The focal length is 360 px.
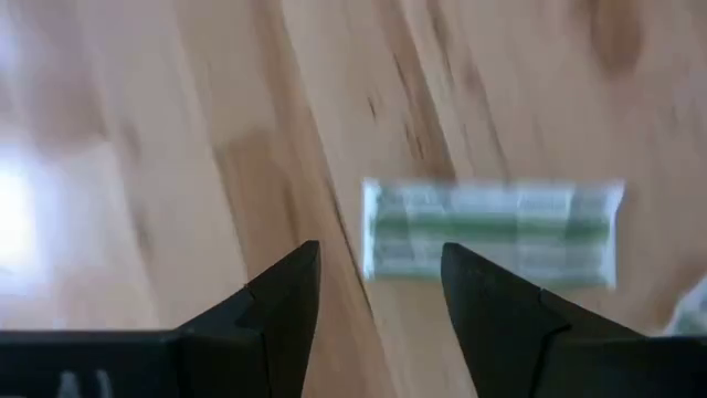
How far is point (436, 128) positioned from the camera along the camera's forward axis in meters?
0.127

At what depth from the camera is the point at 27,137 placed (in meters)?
0.153

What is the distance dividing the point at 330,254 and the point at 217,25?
0.329 feet

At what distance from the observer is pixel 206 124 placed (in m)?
0.141

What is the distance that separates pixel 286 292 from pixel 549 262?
0.093 meters

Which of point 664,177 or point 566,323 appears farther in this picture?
point 664,177

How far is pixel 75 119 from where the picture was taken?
150mm

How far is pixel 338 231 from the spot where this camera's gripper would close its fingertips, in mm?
30

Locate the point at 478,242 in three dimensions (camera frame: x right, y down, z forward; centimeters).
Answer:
(4.3, 1.4, 12.5)

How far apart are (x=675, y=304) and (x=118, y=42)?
228 mm

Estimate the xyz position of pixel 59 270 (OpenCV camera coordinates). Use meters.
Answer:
(-0.126, 0.029, 0.150)

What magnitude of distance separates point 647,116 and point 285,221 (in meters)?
0.130

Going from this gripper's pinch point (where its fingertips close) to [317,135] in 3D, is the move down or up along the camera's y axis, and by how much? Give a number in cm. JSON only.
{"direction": "up", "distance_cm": 4.4}

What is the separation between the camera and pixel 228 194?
0.139 m

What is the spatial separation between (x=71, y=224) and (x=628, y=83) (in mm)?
219

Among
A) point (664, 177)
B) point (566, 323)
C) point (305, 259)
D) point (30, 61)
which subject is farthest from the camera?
point (30, 61)

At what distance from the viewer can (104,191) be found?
0.147 meters

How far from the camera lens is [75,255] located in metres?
0.149

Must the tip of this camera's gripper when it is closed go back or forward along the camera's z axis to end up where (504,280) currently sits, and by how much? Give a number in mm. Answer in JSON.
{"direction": "back", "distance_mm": 30}

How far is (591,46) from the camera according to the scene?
0.120m

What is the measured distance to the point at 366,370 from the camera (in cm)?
13.1

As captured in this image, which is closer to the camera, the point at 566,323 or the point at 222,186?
the point at 566,323

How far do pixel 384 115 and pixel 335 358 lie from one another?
91mm

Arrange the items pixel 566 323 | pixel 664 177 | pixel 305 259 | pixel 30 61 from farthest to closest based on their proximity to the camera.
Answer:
pixel 30 61 > pixel 664 177 > pixel 305 259 > pixel 566 323

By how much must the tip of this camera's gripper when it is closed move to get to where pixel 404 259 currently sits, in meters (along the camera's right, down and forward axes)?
(0.007, 0.001, 0.019)

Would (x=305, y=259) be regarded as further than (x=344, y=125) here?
No

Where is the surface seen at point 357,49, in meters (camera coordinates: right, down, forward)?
(0.001, -0.056, 0.132)
